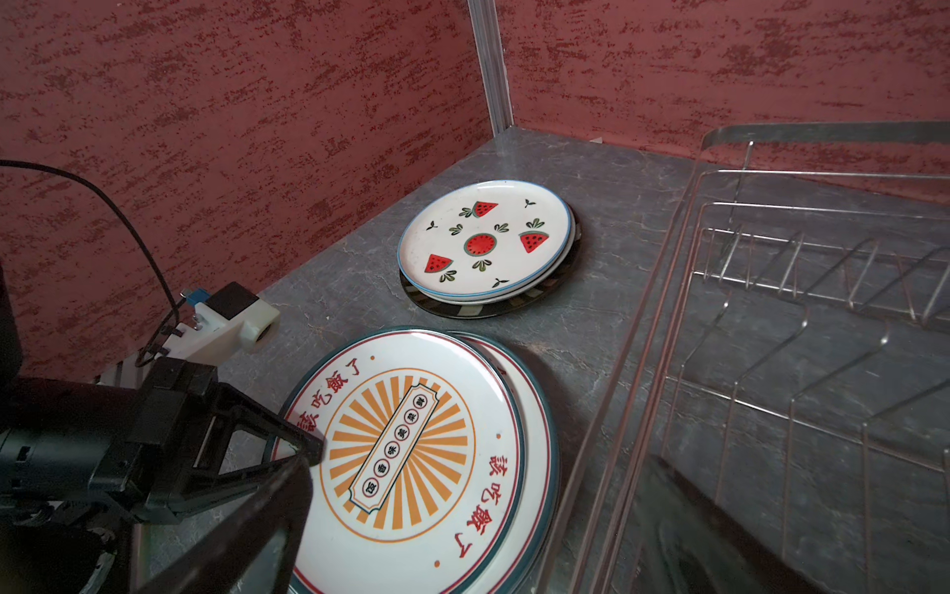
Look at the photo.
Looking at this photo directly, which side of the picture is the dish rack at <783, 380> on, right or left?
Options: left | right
right
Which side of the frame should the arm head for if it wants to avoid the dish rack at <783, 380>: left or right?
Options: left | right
left
